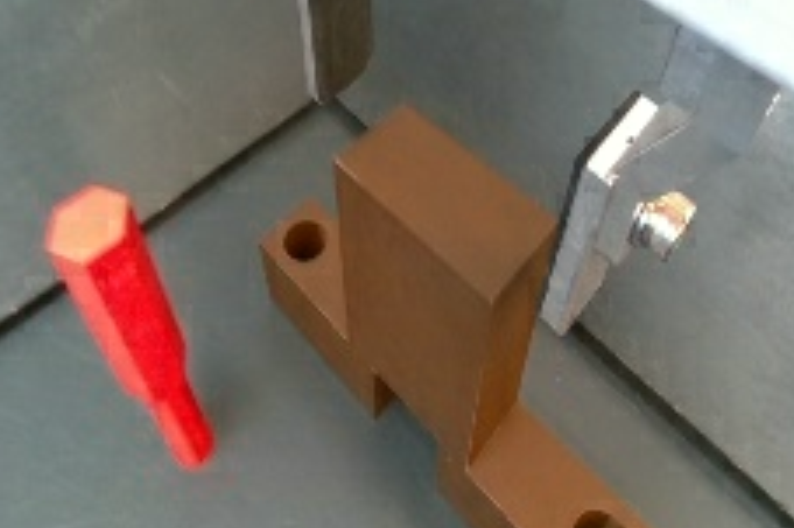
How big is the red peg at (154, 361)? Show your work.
True size ≈ 10.0 cm
Edges: (73, 198), (205, 461)
Size in the image = √((205 - 73)² + (461 - 198)²) = 294 px
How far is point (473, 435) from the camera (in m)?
0.18
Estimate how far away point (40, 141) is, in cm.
25.6
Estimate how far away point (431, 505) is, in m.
0.22
